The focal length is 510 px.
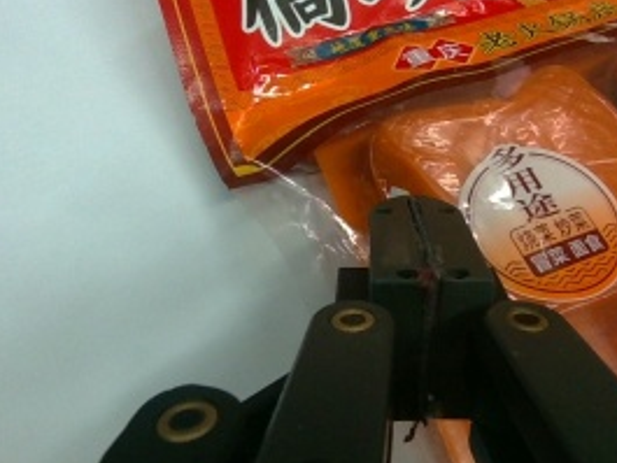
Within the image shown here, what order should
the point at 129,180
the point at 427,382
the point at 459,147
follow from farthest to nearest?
1. the point at 129,180
2. the point at 459,147
3. the point at 427,382

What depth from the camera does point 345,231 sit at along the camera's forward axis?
9.9cm

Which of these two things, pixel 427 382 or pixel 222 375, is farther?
pixel 222 375

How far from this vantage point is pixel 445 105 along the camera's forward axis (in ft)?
0.349

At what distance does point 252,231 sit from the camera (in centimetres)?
11.5

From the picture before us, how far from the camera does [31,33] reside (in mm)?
152

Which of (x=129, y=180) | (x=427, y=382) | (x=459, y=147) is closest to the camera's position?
(x=427, y=382)

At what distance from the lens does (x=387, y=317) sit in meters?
0.069

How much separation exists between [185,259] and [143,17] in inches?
3.11

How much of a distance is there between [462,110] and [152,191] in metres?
0.076

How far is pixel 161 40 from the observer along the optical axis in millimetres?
149

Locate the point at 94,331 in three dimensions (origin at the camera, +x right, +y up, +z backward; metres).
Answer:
(-0.046, -0.022, -0.115)

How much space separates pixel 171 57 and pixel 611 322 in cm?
12.9

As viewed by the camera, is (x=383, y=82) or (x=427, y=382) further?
(x=383, y=82)

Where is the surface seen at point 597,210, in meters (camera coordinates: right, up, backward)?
(0.057, 0.004, -0.094)

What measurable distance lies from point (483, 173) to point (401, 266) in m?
0.033

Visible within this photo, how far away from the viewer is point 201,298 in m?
0.117

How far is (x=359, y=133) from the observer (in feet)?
0.346

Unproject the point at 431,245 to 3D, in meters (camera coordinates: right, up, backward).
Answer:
(0.020, -0.002, -0.081)

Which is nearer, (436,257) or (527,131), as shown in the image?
(436,257)

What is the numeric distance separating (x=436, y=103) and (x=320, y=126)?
0.086ft

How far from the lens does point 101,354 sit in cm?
11.2

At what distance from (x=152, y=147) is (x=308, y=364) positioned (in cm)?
9.0
